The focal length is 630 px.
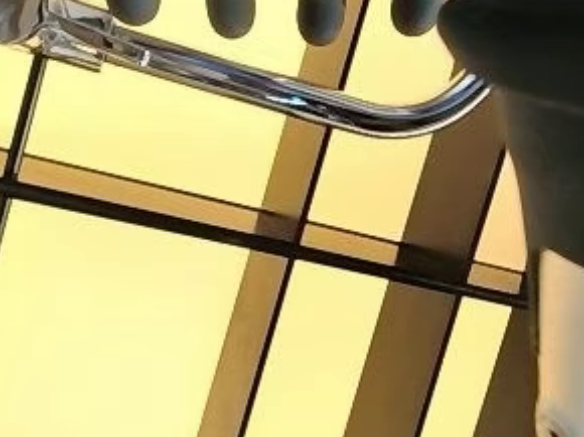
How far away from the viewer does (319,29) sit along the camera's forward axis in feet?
0.687

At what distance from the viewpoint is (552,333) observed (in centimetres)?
7.9

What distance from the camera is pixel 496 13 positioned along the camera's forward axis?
0.206ft

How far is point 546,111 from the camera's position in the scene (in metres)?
0.065

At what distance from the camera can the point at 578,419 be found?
0.080m

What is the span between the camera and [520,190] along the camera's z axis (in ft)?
0.253

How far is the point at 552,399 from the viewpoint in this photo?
8.4cm

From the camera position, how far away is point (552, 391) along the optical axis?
0.083 meters
